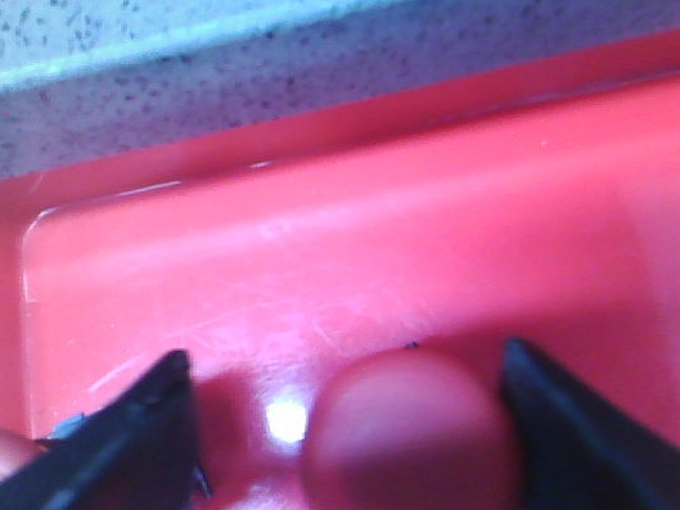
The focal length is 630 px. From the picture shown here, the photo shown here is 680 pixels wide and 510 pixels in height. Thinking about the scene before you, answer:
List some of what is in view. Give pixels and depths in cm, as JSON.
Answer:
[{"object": "red tray", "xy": [386, 235], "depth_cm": 18.9}, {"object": "red button", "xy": [411, 448], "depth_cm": 10.5}]

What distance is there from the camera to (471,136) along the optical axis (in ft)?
0.620

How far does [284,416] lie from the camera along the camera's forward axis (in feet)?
0.609

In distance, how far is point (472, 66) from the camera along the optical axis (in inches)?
5.25

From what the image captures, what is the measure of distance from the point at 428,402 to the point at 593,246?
96mm

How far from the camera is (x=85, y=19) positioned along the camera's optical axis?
0.371 ft

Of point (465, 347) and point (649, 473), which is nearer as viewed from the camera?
point (649, 473)

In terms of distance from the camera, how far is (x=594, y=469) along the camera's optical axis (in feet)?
0.297

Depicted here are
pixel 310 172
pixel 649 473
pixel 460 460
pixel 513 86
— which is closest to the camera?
pixel 649 473

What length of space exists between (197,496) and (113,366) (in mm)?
46

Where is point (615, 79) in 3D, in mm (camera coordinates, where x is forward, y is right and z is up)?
(180, 80, 51)

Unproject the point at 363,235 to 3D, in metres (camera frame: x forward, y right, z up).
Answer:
(0.190, 0.007, 0.006)

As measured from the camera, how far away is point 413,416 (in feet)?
0.351

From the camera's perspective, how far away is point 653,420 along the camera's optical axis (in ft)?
0.279

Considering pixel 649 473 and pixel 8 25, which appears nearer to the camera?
pixel 649 473

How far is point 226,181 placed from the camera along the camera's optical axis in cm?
19.9

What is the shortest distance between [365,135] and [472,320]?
63 millimetres

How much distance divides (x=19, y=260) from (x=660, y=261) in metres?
0.195
